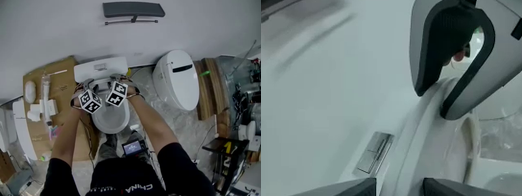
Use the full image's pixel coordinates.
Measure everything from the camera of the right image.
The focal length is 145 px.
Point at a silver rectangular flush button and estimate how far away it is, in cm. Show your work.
Pixel: (375, 153)
Edges: (364, 173), (384, 132)
Size in pixels = sqrt((384 - 364)^2 + (173 - 132)^2) = 46 px
True size ≈ 7.7 cm
Depth = focal length * true size / size in pixels = 145 * 7.7 / 46 = 24.3 cm
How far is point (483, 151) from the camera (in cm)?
84.8
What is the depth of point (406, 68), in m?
0.671
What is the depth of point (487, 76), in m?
0.086
